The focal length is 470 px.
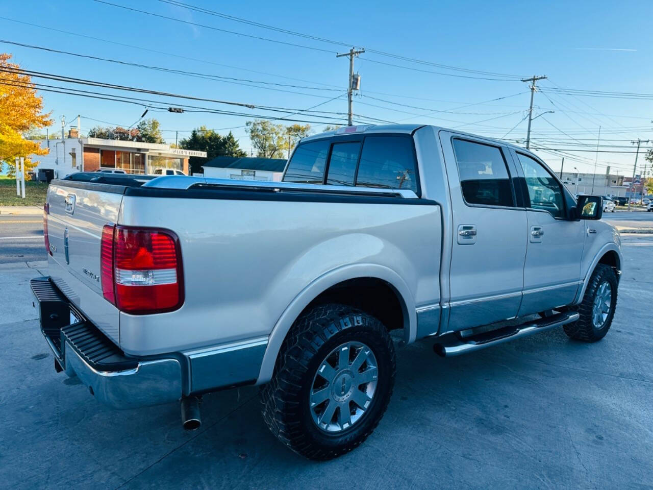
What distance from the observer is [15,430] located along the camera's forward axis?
291cm

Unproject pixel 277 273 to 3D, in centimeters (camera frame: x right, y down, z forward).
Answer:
(-25, 14, 235)

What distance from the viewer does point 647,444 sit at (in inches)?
120

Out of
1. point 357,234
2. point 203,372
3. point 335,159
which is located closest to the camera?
point 203,372

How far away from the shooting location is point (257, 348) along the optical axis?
2.34 metres

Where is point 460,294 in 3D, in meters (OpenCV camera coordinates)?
(0.96, 0.35, 3.37)

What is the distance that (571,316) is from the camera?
4379mm

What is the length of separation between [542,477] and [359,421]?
1.06 meters

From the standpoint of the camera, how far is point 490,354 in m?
4.68

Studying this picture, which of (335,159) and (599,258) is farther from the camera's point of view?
(599,258)

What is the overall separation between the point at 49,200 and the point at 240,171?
4834 centimetres

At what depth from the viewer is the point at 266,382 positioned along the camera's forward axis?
2443 millimetres

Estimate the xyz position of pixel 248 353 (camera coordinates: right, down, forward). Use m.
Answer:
(-0.38, 0.54, 2.31)

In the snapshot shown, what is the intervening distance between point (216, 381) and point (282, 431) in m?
0.50

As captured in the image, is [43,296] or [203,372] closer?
[203,372]

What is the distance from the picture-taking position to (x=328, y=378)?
2.64 m

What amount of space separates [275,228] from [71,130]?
174 ft

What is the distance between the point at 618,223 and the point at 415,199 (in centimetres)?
3072

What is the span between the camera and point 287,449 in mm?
2824

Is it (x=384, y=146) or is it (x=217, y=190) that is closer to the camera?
(x=217, y=190)

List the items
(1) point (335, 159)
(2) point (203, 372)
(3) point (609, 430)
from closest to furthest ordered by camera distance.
(2) point (203, 372)
(3) point (609, 430)
(1) point (335, 159)

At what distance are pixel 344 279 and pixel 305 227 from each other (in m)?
0.40

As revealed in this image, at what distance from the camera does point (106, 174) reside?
9.78ft
